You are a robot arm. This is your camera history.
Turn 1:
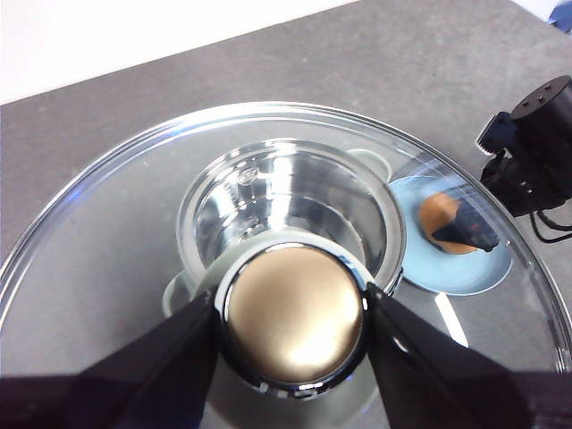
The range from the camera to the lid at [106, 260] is 540mm.
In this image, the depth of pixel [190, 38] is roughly 807mm.
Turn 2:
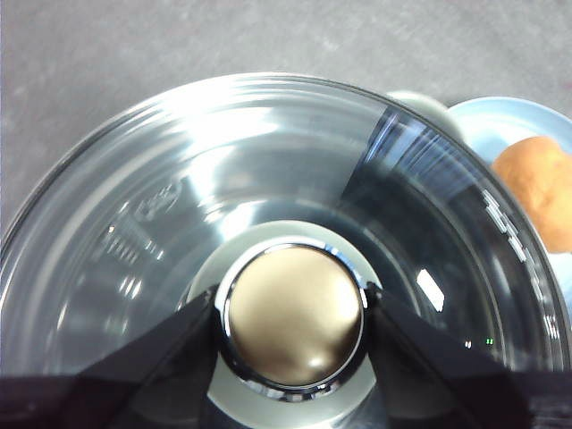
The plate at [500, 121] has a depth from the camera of 372mm.
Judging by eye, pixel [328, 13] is 410mm from the camera.
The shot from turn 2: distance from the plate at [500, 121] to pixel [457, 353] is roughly 345mm
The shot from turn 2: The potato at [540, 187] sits 302mm from the camera.
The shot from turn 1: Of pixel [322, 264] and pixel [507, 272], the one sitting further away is pixel [507, 272].
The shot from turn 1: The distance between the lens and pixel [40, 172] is 620mm.
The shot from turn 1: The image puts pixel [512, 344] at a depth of 502mm.
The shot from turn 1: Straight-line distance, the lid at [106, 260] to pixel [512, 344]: 527mm.
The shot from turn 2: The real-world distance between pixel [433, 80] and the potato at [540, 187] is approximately 150mm.
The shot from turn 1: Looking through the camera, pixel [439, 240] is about 545mm away.
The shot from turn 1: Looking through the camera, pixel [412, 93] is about 773mm away.
